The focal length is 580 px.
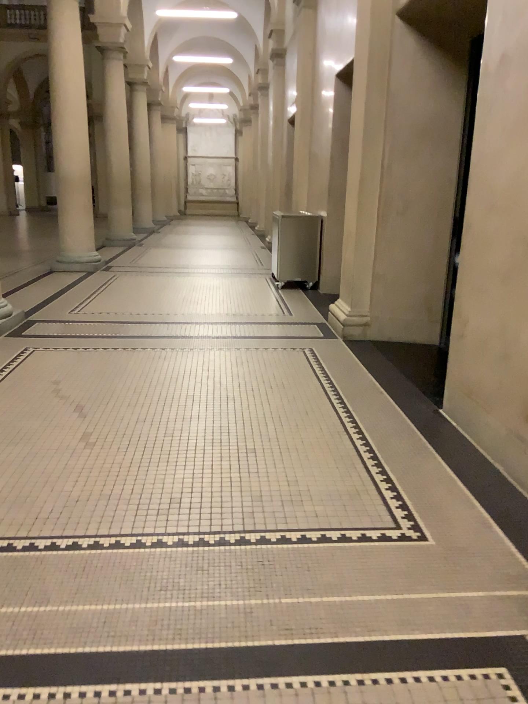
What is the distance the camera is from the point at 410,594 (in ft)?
6.39

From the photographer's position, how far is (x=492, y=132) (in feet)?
9.70

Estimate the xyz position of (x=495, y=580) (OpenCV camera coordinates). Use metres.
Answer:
(0.80, 0.82, 2.01)

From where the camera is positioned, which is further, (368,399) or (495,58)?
(368,399)

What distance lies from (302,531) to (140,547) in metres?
0.63

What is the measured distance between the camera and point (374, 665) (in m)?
1.65

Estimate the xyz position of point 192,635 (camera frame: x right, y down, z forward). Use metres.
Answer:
(-0.21, 0.88, 1.75)

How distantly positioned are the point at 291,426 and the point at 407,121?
9.79 feet

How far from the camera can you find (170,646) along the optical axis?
5.60 ft

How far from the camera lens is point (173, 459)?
9.45 feet

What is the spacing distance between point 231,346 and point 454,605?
3.26 meters

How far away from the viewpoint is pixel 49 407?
3.53 m

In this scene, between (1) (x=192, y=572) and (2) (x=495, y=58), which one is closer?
(1) (x=192, y=572)

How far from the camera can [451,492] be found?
2.61 m

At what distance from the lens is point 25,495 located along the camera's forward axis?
2531mm

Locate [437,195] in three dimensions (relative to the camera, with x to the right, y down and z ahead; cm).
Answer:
(149, -128, 497)

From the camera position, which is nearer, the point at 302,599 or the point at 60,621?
the point at 60,621

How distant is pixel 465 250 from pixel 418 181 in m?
1.90

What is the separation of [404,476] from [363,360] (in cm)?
194

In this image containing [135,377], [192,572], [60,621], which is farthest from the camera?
[135,377]

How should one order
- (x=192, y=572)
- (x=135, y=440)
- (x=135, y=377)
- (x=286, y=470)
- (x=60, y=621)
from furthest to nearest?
(x=135, y=377) → (x=135, y=440) → (x=286, y=470) → (x=192, y=572) → (x=60, y=621)

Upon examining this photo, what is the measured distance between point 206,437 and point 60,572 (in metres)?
1.22

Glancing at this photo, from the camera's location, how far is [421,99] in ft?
15.8
